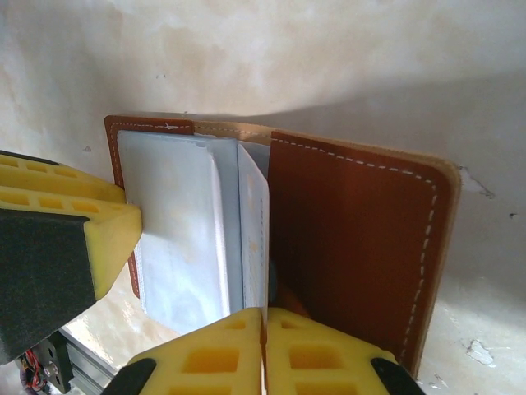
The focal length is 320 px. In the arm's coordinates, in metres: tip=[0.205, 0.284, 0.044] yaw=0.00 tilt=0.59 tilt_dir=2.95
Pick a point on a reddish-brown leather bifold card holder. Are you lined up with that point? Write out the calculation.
Reddish-brown leather bifold card holder: pixel (362, 214)
Spot straight below the gripper: (304, 282)
Offset right in the image ≈ 0.017 m
Offset up in the image ≈ 0.029 m
Image right, in the arm's axes = (cos(yaw), sin(yaw)) = (cos(0.00), sin(0.00)) = (1.000, 0.000)
Image up, in the arm's axes = (-sin(yaw), cos(yaw)) = (0.000, 1.000)
Move = offset right · image right + offset up · image up = 0.017 · (1.000, 0.000) + 0.029 · (0.000, 1.000) = (0.017, 0.029) m
Target = tip + move = (0.205, 0.284) + (0.017, 0.029) = (0.222, 0.313) m
Length of the move = √(0.017² + 0.029²) = 0.034 m
Lined up (within 0.02 m)? 0.034 ≥ 0.02, so no
